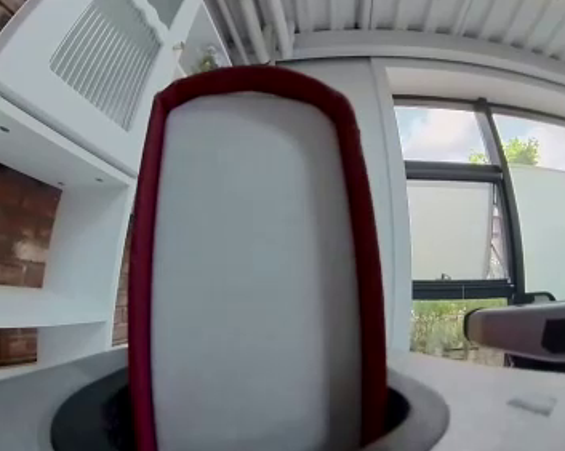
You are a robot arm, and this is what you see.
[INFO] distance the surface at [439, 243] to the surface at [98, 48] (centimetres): 210
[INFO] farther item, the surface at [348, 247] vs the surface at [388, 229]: surface at [388, 229]
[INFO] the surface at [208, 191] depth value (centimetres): 6
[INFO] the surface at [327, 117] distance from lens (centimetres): 7
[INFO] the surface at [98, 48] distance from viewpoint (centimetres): 26
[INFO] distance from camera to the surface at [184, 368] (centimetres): 5
